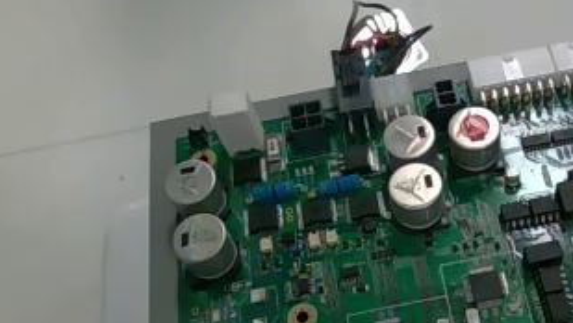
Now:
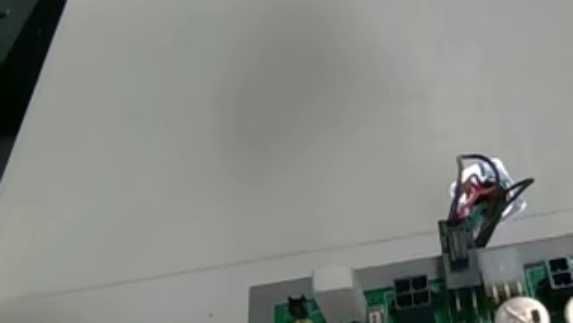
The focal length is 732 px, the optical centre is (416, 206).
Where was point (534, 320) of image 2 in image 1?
[420, 135]
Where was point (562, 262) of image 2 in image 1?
[448, 84]
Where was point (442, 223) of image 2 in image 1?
[335, 53]
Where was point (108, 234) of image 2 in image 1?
[8, 103]
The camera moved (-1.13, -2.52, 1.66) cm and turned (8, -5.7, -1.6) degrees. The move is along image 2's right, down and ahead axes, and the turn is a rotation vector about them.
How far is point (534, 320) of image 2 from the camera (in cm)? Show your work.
In image 1: (420, 135)
Lens distortion: small
Corrected for the turn = (420, 135) rotated by (-8, 5.7, 1.6) degrees = (494, 239)
Disparity in y = 239 − 320 = -81 px
Pixels from centre = 239 − 206 = 33 px
Depth = (focal length × move down − pixels from centre × move ahead) / disparity = (732 × (-2.52) − 33 × 1.66) / (-81) = (-1844.64 − 54.78) / (-81) = -1899.42 / (-81) = 23.4 cm
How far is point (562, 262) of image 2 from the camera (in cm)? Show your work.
In image 1: (448, 84)
Lens distortion: small
Corrected for the turn = (448, 84) rotated by (-8, 5.7, 1.6) degrees = (523, 189)
Disparity in y = 189 − 262 = -73 px
Pixels from centre = 189 − 206 = -17 px
Depth = (focal length × move down − pixels from centre × move ahead) / disparity = (732 × (-2.52) − (-17) × 1.66) / (-73) = (-1844.64 − (-28.22)) / (-73) = -1816.42 / (-73) = 24.9 cm
